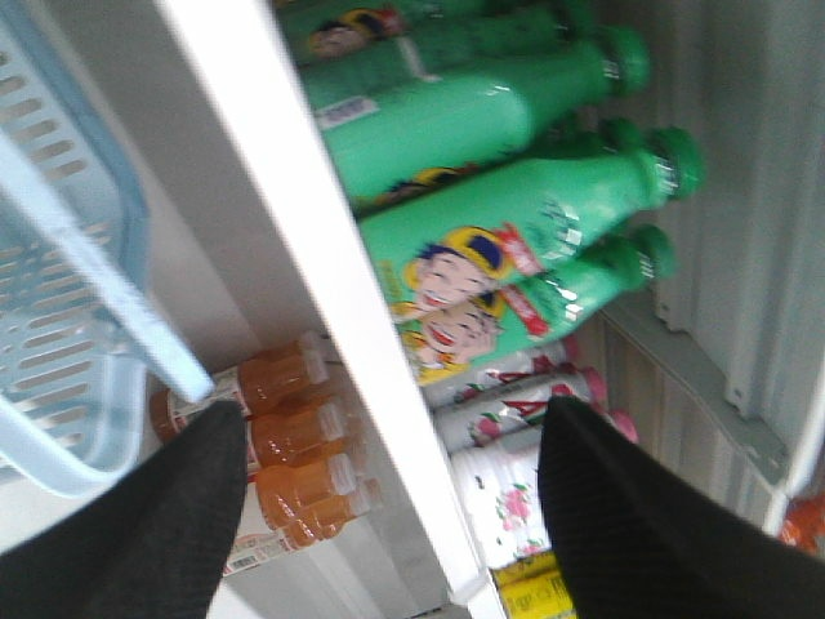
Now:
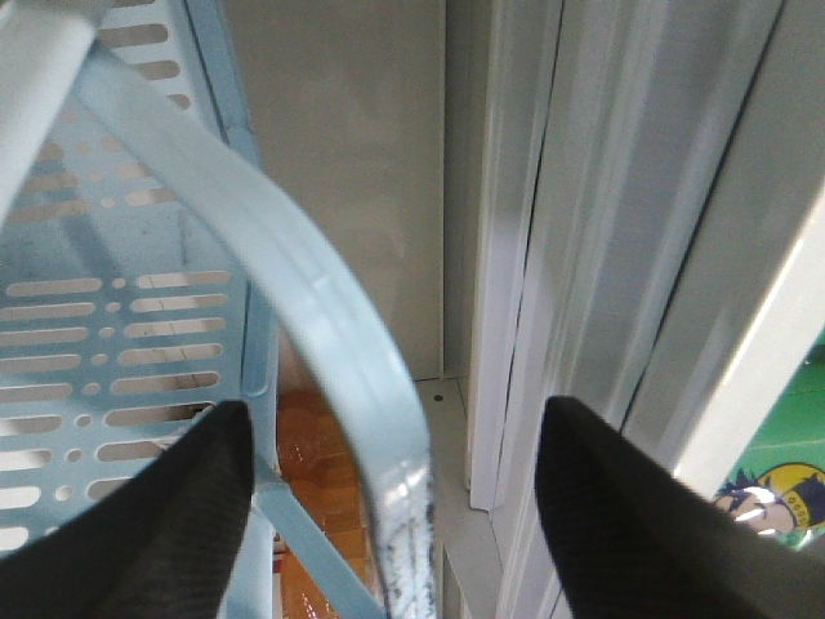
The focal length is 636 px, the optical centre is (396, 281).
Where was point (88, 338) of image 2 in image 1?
[33, 277]
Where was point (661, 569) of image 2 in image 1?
on the gripper
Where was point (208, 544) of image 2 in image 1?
on the gripper
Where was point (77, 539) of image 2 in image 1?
on the gripper
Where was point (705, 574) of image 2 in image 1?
on the gripper
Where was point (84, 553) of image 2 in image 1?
on the gripper
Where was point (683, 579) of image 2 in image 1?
on the gripper
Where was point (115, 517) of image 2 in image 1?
on the gripper
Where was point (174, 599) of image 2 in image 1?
on the gripper
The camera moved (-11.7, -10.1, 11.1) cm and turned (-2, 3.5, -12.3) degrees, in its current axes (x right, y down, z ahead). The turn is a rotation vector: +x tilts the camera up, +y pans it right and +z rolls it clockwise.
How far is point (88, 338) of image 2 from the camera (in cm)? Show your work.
Match in image 1: (33, 277)
Lens distortion: small
With the camera's turn undone = (33, 277) rotated by (2, -3.5, 12.3) degrees = (-9, 170)
Disparity in y = 170 - 338 = -168 px
Pixels from centre = 170 - 281 = -111 px
Depth = (focal length × move down - pixels from centre × move ahead) / disparity = (636 × (-10.1) - (-111) × 11.1) / (-168) = (-6423.6 - (-1232.1)) / (-168) = -5191.5 / (-168) = 30.9 cm
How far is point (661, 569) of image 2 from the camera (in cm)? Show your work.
Match in image 1: it moves with the camera, so can't triangulate
Depth by eye ≈ 7.2 cm
